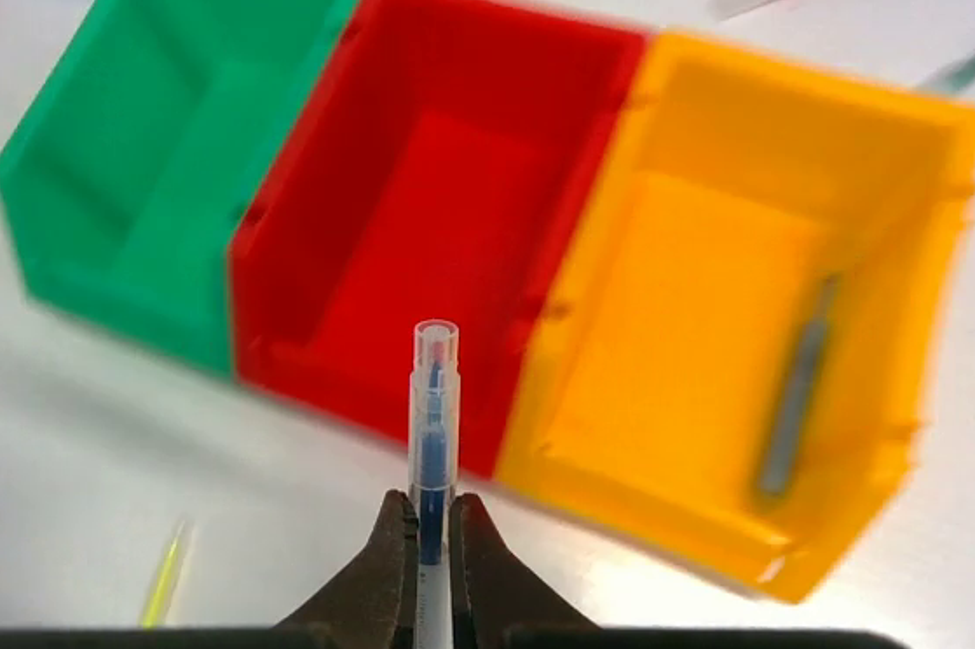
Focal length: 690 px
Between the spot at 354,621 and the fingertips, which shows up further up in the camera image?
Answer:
In the camera image, the fingertips appear further up.
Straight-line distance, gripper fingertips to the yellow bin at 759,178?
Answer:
About 9.2 in from the yellow bin at 759,178.
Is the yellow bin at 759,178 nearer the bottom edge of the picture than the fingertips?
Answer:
No.
